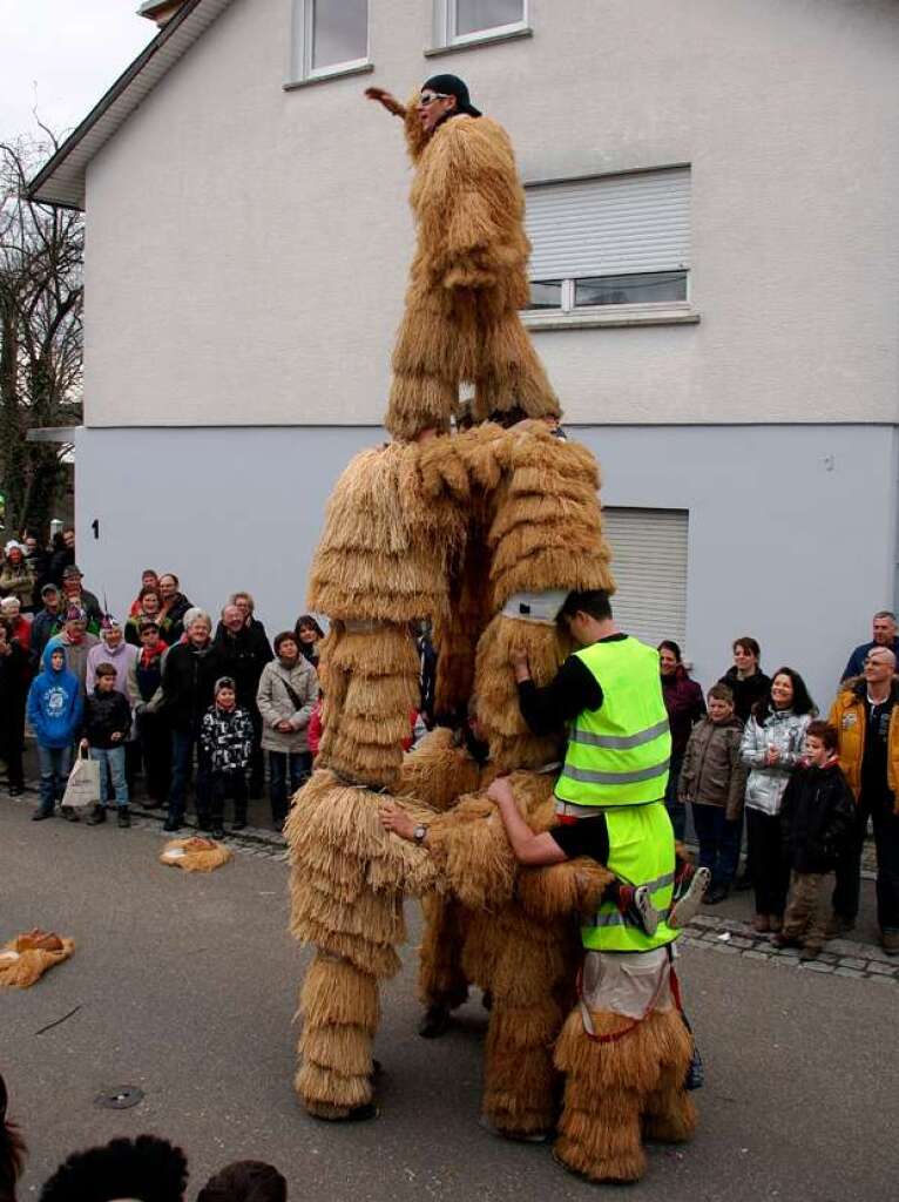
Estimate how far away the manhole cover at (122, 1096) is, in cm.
519.1
